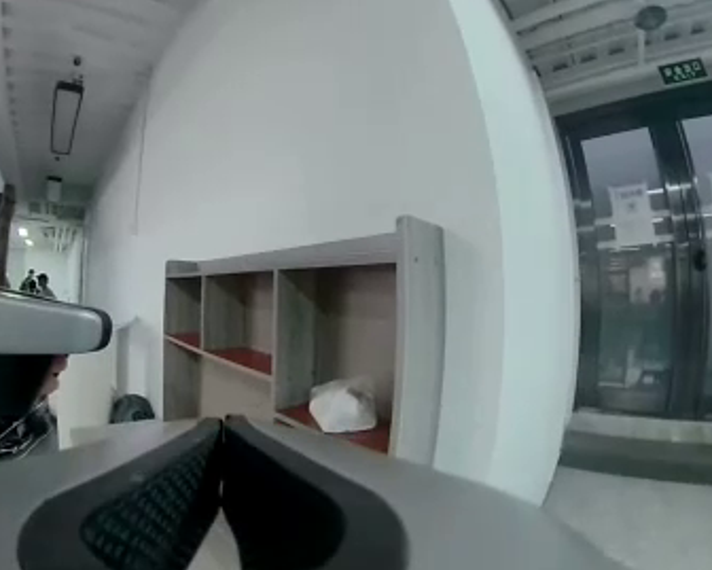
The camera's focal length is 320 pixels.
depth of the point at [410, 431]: 45 cm
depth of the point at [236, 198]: 93 cm
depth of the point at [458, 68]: 51 cm
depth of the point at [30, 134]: 195 cm
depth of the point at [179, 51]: 140 cm
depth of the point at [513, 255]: 48 cm
